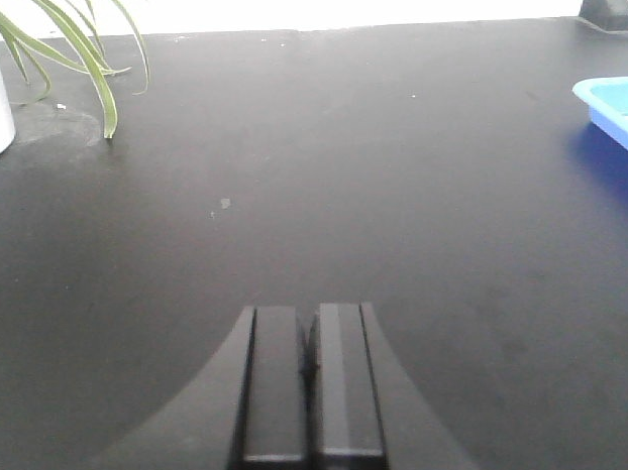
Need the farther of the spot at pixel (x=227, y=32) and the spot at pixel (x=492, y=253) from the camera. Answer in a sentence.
I think the spot at pixel (x=227, y=32).
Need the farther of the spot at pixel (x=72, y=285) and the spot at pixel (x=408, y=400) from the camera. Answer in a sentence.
I think the spot at pixel (x=72, y=285).
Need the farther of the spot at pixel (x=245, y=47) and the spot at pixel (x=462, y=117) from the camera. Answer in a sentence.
I think the spot at pixel (x=245, y=47).
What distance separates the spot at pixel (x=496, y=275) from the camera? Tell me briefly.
Roughly 0.321 m.
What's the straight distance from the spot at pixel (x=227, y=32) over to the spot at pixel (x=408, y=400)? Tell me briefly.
~0.774 m
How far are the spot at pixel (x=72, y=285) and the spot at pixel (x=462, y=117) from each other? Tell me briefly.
Best guess: 0.387 m.
